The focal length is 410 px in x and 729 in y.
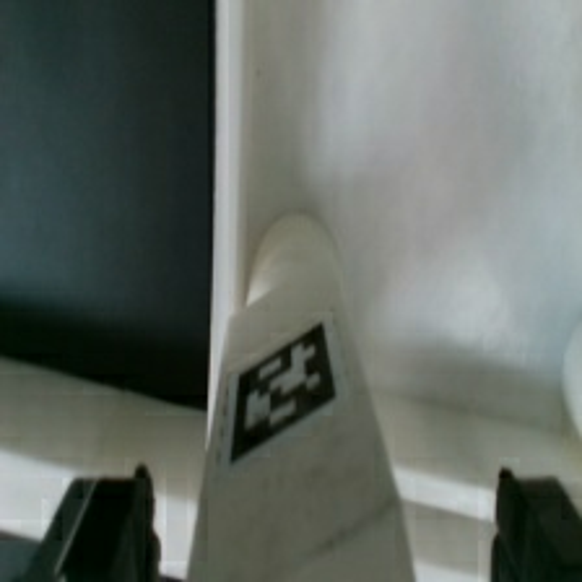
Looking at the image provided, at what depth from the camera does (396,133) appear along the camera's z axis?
134mm

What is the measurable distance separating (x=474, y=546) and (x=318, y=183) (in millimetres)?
91

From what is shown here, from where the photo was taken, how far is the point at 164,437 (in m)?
0.152

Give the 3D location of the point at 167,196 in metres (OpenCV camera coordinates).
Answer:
(-0.044, -0.018, 0.143)

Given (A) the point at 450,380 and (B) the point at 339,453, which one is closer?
(B) the point at 339,453

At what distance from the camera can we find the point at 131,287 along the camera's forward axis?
151 millimetres

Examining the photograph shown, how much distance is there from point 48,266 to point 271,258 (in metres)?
0.086

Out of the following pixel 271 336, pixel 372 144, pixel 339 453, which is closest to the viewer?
pixel 339 453

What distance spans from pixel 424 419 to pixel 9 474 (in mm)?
143

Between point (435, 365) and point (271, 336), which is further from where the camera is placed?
point (435, 365)

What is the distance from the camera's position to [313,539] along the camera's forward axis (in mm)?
61

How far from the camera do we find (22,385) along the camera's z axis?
154 millimetres

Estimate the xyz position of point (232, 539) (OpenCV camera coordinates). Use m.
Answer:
(-0.010, 0.023, 0.065)

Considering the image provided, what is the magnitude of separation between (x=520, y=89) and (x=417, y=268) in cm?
4.5

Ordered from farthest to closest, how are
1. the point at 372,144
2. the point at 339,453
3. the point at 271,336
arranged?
the point at 372,144 → the point at 271,336 → the point at 339,453

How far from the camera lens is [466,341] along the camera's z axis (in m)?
0.151

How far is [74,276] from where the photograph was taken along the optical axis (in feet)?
0.496

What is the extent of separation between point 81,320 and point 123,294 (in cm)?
1.8

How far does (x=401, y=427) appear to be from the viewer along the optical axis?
146 millimetres

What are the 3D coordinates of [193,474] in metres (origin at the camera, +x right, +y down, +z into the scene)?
(-0.036, 0.037, 0.146)

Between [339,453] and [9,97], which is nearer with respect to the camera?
[339,453]

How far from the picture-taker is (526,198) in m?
0.138

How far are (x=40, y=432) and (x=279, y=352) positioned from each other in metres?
0.100
